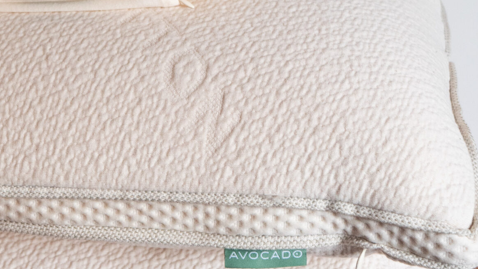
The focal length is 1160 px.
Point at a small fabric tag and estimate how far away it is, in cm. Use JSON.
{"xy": [264, 258], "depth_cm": 74.3}
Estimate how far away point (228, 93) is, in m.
0.737
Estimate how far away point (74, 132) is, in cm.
74.8
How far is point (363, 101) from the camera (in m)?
0.723
